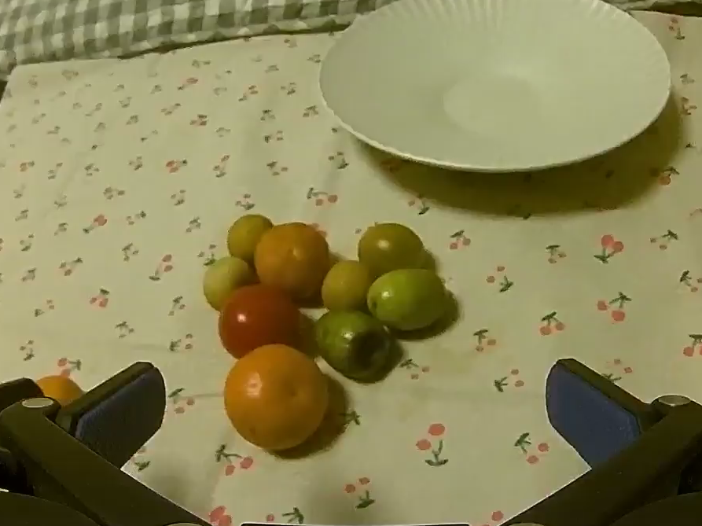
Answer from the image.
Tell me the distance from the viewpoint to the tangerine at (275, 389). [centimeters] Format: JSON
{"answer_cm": 21.5}

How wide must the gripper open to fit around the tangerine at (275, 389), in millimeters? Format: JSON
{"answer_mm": 41}

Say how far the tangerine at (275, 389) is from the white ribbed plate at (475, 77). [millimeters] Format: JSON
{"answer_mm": 259}

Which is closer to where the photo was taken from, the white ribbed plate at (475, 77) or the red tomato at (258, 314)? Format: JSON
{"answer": "red tomato"}

